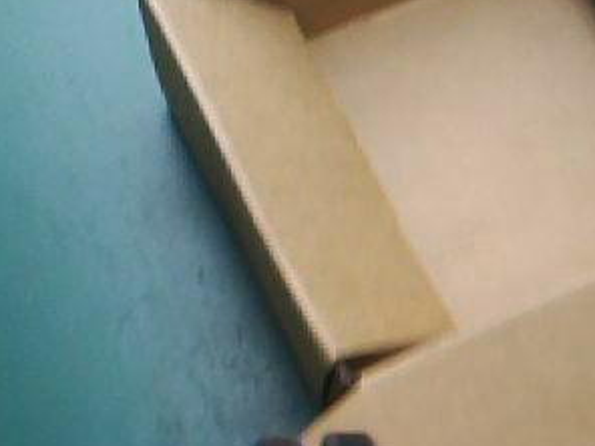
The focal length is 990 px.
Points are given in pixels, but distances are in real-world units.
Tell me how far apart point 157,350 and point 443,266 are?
0.457ft

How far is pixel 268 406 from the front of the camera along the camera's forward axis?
0.45 m

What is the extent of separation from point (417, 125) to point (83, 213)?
0.560ft

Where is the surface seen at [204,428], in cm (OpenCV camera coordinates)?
(-4.2, 9.2, 44.1)

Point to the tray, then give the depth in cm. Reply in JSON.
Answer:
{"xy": [517, 139], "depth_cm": 49.7}

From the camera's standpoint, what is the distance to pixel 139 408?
445 millimetres

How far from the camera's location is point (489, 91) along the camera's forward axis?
0.51 meters

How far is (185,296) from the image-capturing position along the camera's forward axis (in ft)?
1.53

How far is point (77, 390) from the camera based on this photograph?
17.65 inches

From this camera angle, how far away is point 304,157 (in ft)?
1.34

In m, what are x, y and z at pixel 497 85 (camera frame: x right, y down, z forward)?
(0.102, -0.070, 0.509)

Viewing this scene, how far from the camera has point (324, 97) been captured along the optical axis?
1.533 ft

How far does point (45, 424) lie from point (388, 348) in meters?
0.17

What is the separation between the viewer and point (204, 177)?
49.1 centimetres

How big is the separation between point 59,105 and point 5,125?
0.03 metres
